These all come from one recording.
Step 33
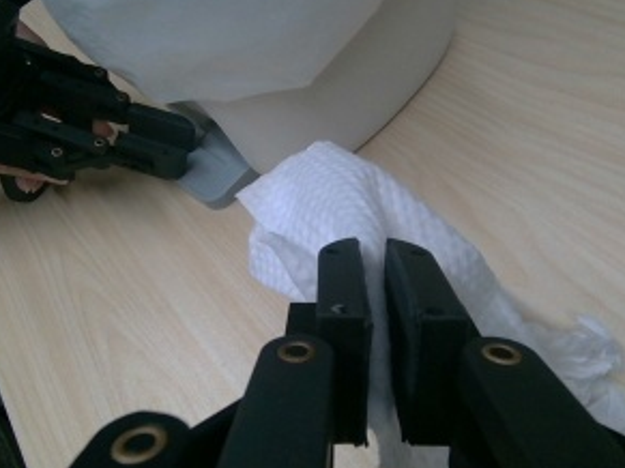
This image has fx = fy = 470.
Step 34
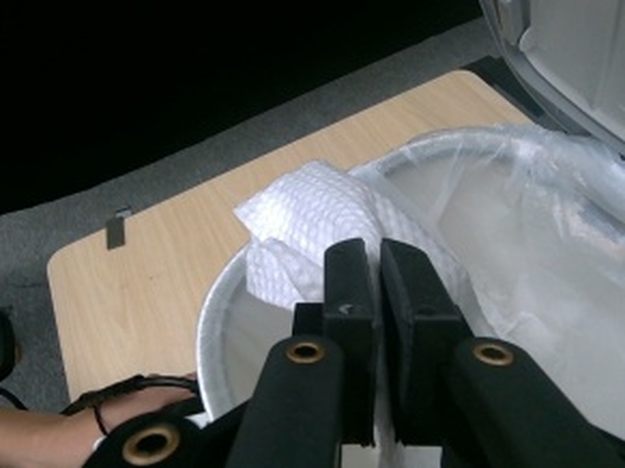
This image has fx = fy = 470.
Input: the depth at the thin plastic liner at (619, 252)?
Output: The depth is 8.2 in.
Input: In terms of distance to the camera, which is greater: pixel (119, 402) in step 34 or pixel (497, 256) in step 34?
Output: It would be pixel (119, 402) in step 34.
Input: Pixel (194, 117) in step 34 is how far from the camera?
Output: Approximately 50.7 in.
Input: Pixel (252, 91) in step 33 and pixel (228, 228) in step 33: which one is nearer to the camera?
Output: It's pixel (252, 91) in step 33.
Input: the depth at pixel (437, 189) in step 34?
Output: Roughly 10.0 in from the viewpoint.
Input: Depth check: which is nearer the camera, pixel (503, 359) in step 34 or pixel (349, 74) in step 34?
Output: That would be pixel (503, 359) in step 34.
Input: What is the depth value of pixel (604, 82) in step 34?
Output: 7.4 in or so.
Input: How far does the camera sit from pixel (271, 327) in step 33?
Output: 9.3 in or so.
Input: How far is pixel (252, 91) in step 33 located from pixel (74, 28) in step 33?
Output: approx 3.1 in
